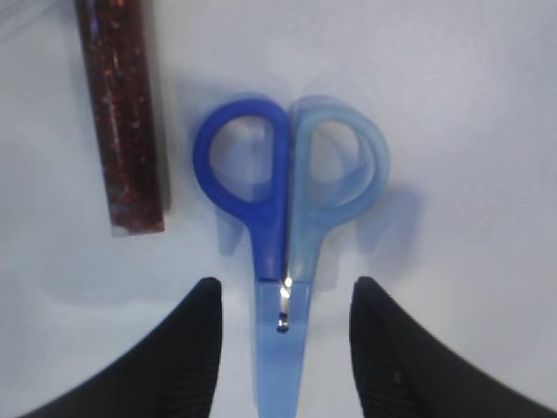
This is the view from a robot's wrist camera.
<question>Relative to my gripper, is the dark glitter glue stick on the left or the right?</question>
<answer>left</answer>
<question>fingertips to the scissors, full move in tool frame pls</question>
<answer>left 0 millimeters, then up 12 millimeters, then forward 10 millimeters</answer>
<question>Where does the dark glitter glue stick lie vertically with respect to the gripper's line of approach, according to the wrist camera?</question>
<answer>up 54 millimeters</answer>
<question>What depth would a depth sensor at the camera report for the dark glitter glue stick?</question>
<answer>approximately 104 millimeters</answer>
